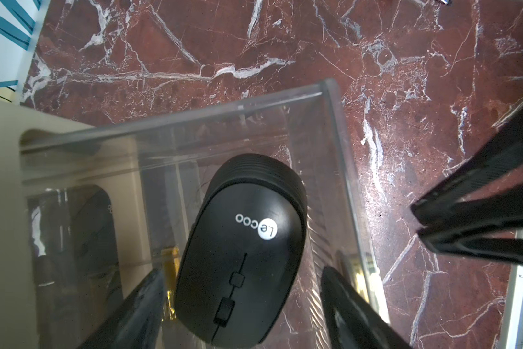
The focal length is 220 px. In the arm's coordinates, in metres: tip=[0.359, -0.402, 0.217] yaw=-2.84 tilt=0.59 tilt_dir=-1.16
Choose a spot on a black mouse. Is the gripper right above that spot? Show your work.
Black mouse: pixel (244, 249)
Spot straight below the gripper: (244, 268)
Error right in the picture: about 0.000 m
Error up in the picture: about 0.008 m
Picture right, in the arm's axes = (cos(yaw), sin(yaw)) = (cos(-2.84), sin(-2.84)) = (-0.955, -0.297)
Picture up, in the arm's axes = (-sin(yaw), cos(yaw)) = (0.297, -0.955)
Move = error right * picture right + error up * picture up = 0.000 * (-0.955, -0.297) + 0.008 * (0.297, -0.955) = (0.002, -0.008) m
Target = tip + move = (0.359, -0.402) + (0.002, -0.008) = (0.361, -0.410) m
Distance to move = sqrt(0.002^2 + (-0.008)^2) = 0.008 m
Lined up (within 0.02 m)? 0.008 < 0.02, so yes
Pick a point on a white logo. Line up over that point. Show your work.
White logo: pixel (267, 226)
Spot straight below the gripper: (244, 268)
Error right in the picture: about 0.012 m
Error up in the picture: about 0.018 m
Picture right, in the arm's axes = (cos(yaw), sin(yaw)) = (cos(-2.84), sin(-2.84)) = (-0.955, -0.297)
Picture up, in the arm's axes = (-sin(yaw), cos(yaw)) = (0.297, -0.955)
Move = error right * picture right + error up * picture up = 0.012 * (-0.955, -0.297) + 0.018 * (0.297, -0.955) = (-0.006, -0.021) m
Target = tip + move = (0.359, -0.402) + (-0.006, -0.021) = (0.353, -0.423) m
Distance to move = sqrt((-0.006)^2 + (-0.021)^2) = 0.022 m
Lined up before moving (within 0.02 m)? 0.022 >= 0.02, so no
